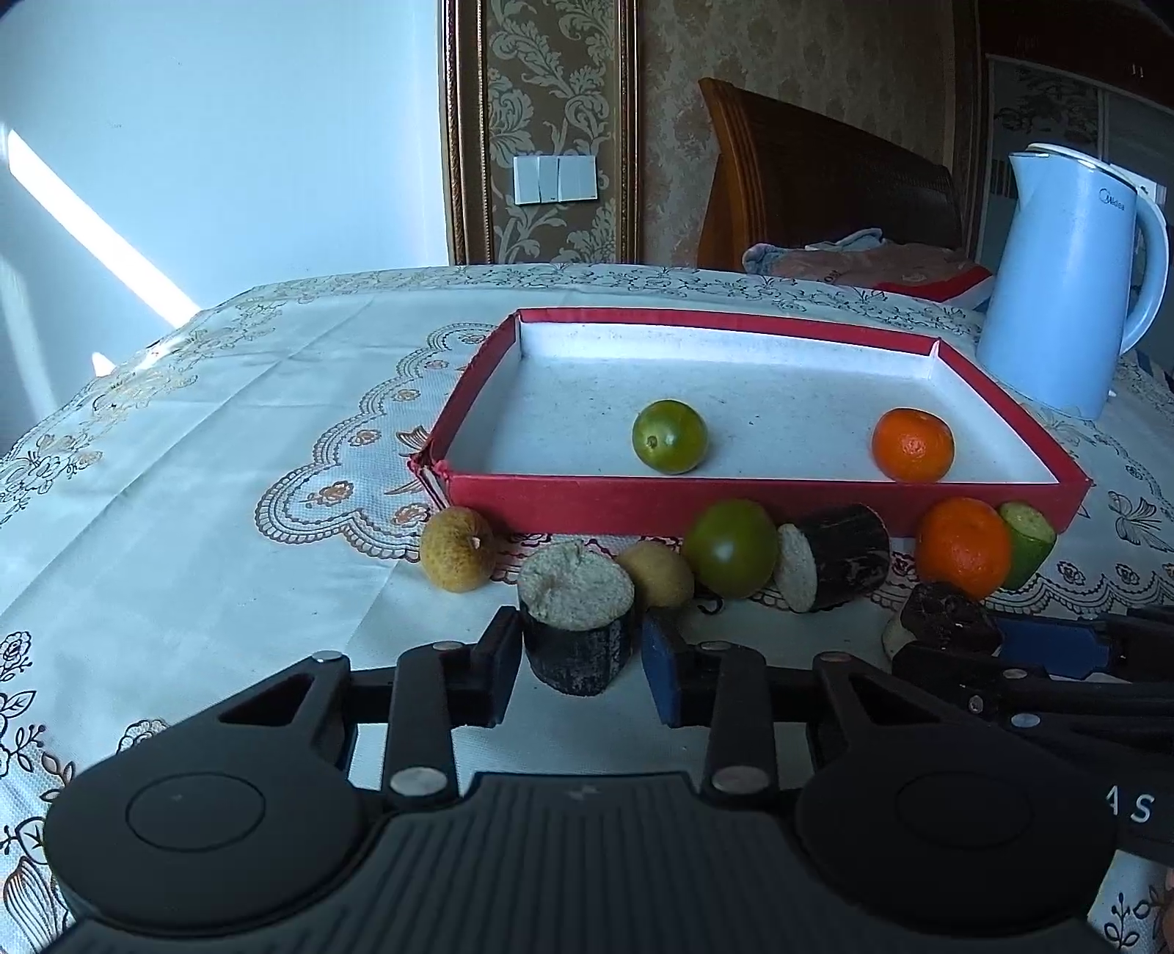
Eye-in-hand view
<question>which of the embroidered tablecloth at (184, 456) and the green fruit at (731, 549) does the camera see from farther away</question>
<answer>embroidered tablecloth</answer>
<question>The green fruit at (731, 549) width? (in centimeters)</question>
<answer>3.3</answer>
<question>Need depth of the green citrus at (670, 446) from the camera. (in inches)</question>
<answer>9.4</answer>
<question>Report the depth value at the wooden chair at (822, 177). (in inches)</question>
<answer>48.4</answer>
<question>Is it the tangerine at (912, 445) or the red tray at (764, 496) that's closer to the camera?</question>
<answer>red tray</answer>
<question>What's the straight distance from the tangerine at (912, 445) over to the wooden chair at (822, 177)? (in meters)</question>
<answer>1.397</answer>
